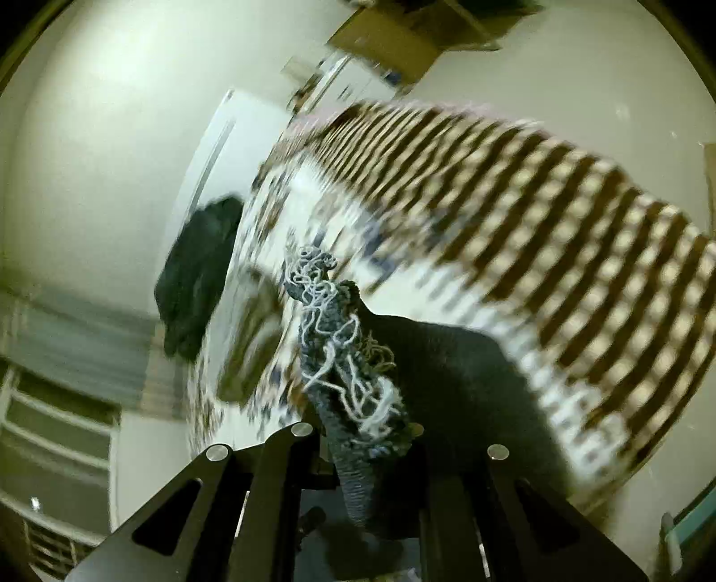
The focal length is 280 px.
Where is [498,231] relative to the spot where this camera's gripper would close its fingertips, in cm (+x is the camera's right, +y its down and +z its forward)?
(14.4, -11.0, 11.6)

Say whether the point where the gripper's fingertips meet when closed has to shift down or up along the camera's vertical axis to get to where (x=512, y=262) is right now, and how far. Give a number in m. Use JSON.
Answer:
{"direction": "up", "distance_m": 0.076}

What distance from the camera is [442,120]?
33.6 centimetres

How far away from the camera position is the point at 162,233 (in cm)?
174.8

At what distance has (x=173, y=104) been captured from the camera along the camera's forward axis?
1.25 meters

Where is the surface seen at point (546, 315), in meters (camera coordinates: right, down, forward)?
(0.161, 0.009, 0.192)

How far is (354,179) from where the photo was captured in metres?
0.49

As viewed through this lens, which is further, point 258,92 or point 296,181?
point 258,92

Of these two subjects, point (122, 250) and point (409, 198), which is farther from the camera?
point (122, 250)

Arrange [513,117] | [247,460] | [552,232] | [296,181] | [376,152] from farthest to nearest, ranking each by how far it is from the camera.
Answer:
[296,181] > [376,152] > [513,117] > [552,232] > [247,460]

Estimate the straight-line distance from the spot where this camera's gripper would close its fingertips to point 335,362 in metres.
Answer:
0.06

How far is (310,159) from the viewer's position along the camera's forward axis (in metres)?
0.76

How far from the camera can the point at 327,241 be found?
50.3cm

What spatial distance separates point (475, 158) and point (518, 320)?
7.94 inches

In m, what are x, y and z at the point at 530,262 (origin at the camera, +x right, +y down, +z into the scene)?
(0.160, -0.038, 0.212)

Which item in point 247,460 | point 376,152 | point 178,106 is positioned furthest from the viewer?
point 178,106

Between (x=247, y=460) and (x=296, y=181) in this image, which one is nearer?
(x=247, y=460)

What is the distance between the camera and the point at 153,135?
4.317ft

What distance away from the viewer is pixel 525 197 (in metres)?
0.22

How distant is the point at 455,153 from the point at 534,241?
17.1 cm

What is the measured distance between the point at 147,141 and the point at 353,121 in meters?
1.84

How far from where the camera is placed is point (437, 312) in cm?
28.2

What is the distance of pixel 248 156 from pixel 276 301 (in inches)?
63.59

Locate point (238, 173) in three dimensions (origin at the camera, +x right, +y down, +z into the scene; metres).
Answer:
(-0.849, -0.956, 1.723)

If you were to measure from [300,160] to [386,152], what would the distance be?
54.0 centimetres

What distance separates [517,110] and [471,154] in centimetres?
71.4

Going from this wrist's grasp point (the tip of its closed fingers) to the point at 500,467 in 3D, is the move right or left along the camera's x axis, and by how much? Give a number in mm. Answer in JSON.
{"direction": "right", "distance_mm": 39}
